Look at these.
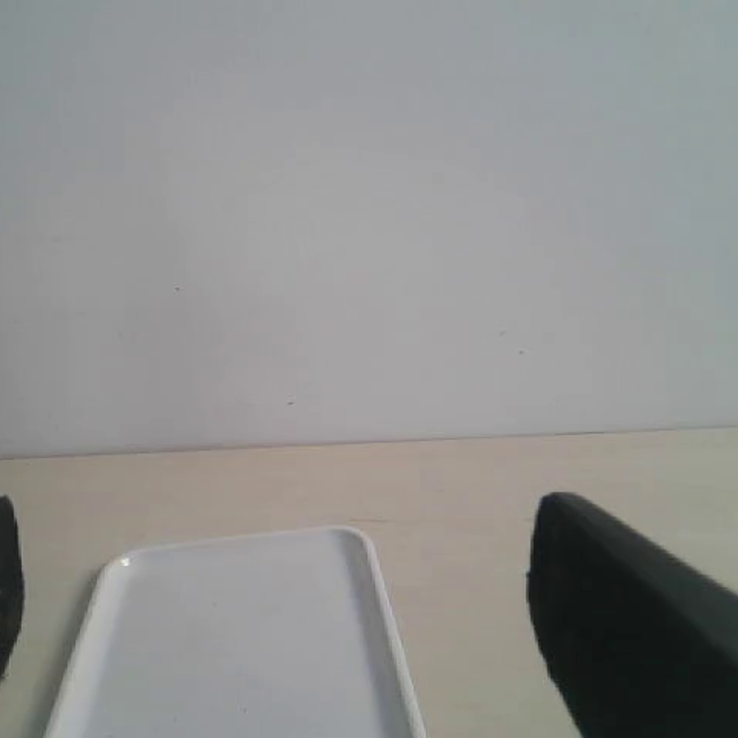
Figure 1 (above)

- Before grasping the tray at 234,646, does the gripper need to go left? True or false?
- True
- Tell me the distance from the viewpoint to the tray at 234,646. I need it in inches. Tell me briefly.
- Its depth is about 18.1in.
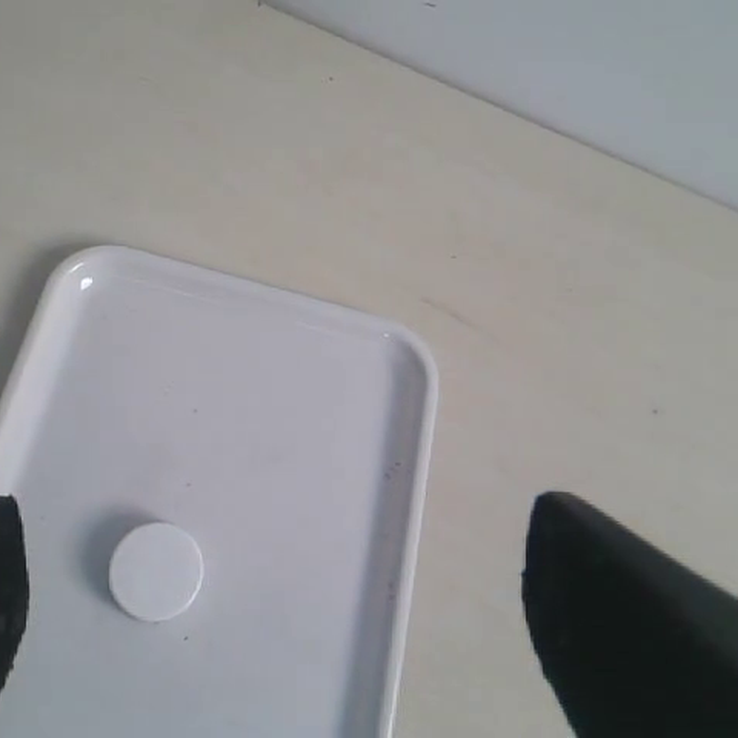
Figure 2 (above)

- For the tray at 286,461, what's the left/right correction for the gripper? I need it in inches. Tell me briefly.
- I'd say 0.3in to the right.
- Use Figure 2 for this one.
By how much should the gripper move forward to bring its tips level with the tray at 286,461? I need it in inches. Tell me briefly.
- 8.1in forward.
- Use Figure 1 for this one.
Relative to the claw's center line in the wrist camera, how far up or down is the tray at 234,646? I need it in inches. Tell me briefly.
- 10.3in down in the tool frame.
